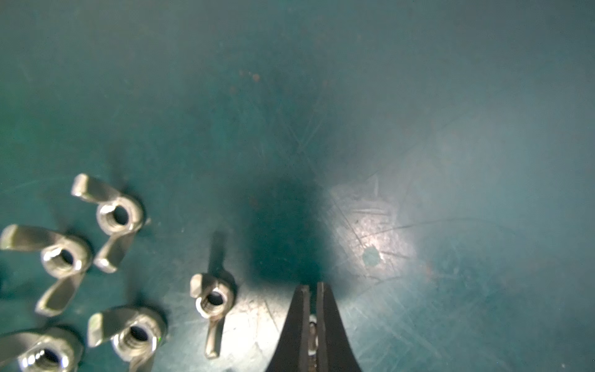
does the spot at pixel <367, 60> exceed 6 centimeters in distance from the camera
Yes
Report the depth value at the spot at pixel <347, 212>. Answer in cm. Just the number.
10.1
Could you tell me how far apart the spot at pixel <102, 341> and the spot at pixel <52, 227> really are, in cm? Just the number.
5.2
What's the range from the camera to the spot at pixel <52, 227>, in cm? Just the number.
9.1
please estimate depth for the spot at pixel <73, 291>
Answer in cm. Just the number.
8.9
Which has the larger distance to the camera, the spot at pixel <102, 341> or the spot at pixel <535, 151>?
spot at pixel <535, 151>
